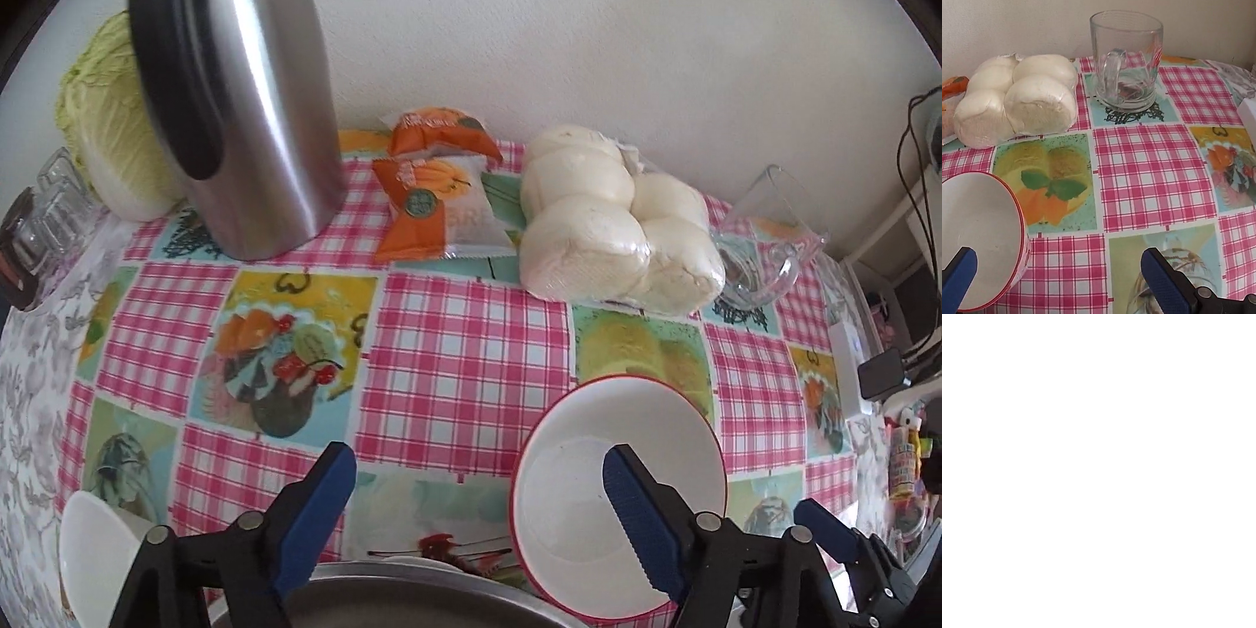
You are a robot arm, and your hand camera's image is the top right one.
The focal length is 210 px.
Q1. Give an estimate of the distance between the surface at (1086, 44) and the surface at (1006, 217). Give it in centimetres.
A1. 34.5 centimetres

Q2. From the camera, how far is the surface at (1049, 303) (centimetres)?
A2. 14.2 centimetres

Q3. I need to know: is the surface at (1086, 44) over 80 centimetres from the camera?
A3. no

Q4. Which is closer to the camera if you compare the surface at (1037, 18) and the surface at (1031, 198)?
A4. the surface at (1031, 198)

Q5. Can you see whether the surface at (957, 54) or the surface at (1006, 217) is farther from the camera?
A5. the surface at (957, 54)

